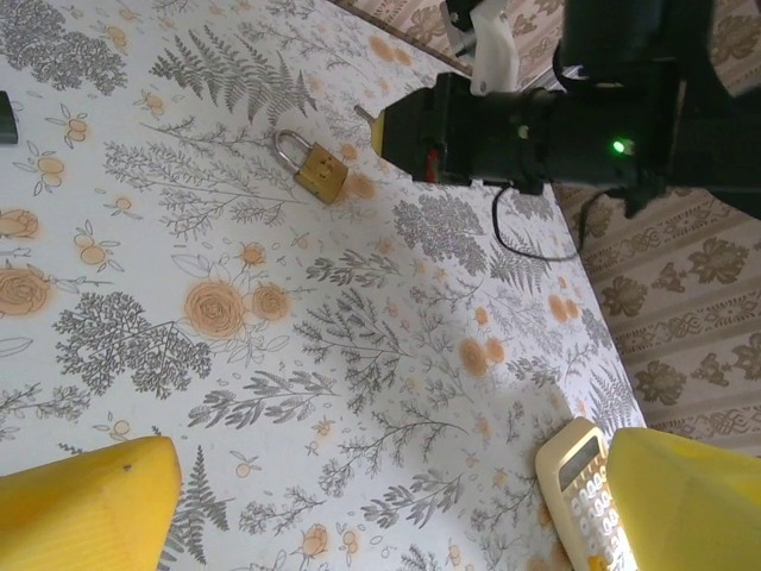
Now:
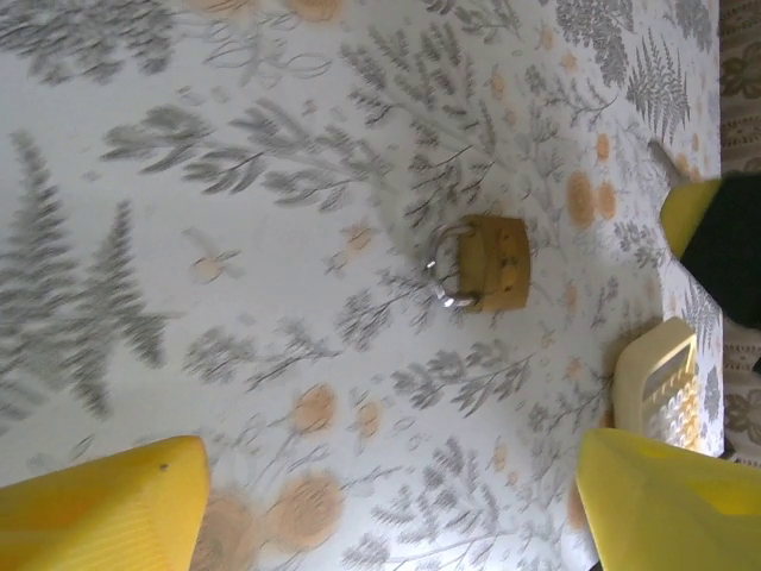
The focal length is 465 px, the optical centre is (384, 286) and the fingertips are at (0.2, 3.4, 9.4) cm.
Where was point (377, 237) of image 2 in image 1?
[334, 424]
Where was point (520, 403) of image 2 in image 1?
[461, 511]
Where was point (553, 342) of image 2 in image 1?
[477, 461]
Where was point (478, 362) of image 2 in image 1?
[420, 487]
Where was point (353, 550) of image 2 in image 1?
out of view
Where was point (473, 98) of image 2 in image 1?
[378, 322]
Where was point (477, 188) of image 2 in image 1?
[393, 375]
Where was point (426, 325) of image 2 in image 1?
[377, 471]
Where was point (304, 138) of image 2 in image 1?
[283, 382]
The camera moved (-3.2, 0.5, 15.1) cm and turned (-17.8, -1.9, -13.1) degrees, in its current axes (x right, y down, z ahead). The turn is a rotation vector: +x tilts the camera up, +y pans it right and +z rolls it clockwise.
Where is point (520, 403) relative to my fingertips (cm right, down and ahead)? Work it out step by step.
Same point in image 1: (461, 511)
Lens distortion: small
With the camera's turn undone = (461, 511) rotated by (17.8, 1.9, 13.1) degrees = (436, 365)
Shift in x = 436 - 520 = -84 px
Pixels from centre = 436 - 384 = 52 px
Depth = (focal length * move right - pixels from centre * move ahead) / shift = (465 * (-3.2) - 52 * 15.1) / (-84) = (-1488 - 785.2) / (-84) = -2273.2 / (-84) = 27.1 cm
Right of the camera = (x - centre x) * depth / focal length = (520 - 384) * 27.1 / 465 = 7.9 cm
Down from the camera = (y - centre y) * depth / focal length = (403 - 286) * 27.1 / 465 = 6.8 cm
Offset = (right, down, depth) - fingertips = (7.9, 6.8, 27.1) - (0.2, 3.4, 9.4) = (7.7, 3.4, 17.7) cm
If I closed now, would that point be between the fingertips? no
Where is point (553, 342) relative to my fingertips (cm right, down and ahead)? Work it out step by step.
Same point in image 1: (477, 461)
Lens distortion: small
With the camera's turn undone = (477, 461) rotated by (17.8, 1.9, 13.1) degrees = (462, 327)
Shift in x = 462 - 553 = -91 px
Pixels from centre = 462 - 384 = 78 px
Depth = (focal length * move right - pixels from centre * move ahead) / shift = (465 * (-3.2) - 78 * 15.1) / (-91) = (-1488 - 1177.8) / (-91) = -2665.8 / (-91) = 29.3 cm
Right of the camera = (x - centre x) * depth / focal length = (553 - 384) * 29.3 / 465 = 10.6 cm
Down from the camera = (y - centre y) * depth / focal length = (342 - 286) * 29.3 / 465 = 3.5 cm
Offset = (right, down, depth) - fingertips = (10.6, 3.5, 29.3) - (0.2, 3.4, 9.4) = (10.4, 0.1, 19.9) cm
If I closed now, would that point be between the fingertips? no
